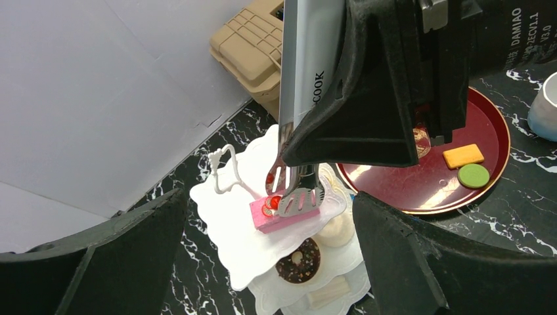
Distance from the fingertips to the chocolate donut: 26.6 cm.
Seen from the wrist camera, the pink cake is offset from the fingertips by 0.3 cm left.
